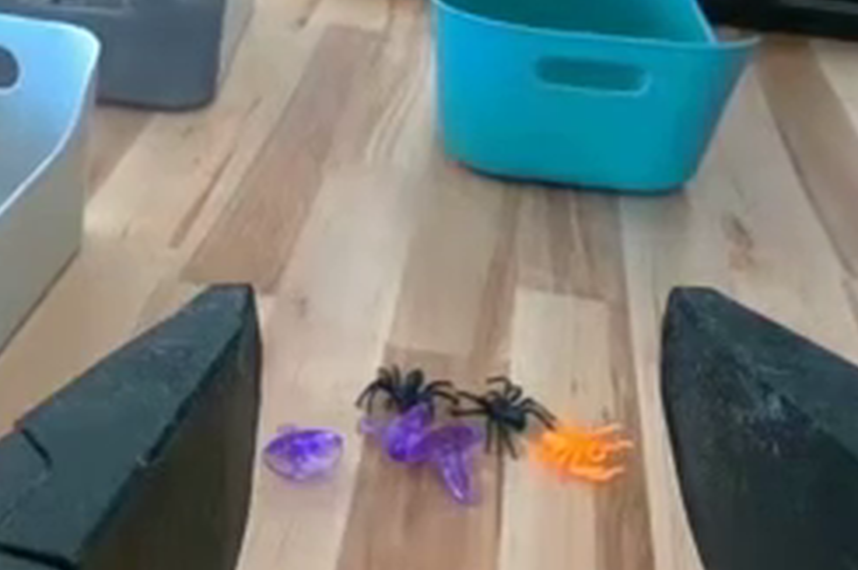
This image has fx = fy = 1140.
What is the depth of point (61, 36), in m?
0.420
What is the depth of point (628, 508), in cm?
33.8
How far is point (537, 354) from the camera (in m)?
0.403
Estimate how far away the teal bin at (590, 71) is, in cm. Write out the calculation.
Real size ≈ 12.8 cm
Edges: (439, 31), (742, 69)
Apparent size = sqrt((742 - 439)^2 + (69 - 31)^2) = 305 px
Distance = focal length * real size / apparent size = 1140 * 12.8 / 305 = 47.8 cm
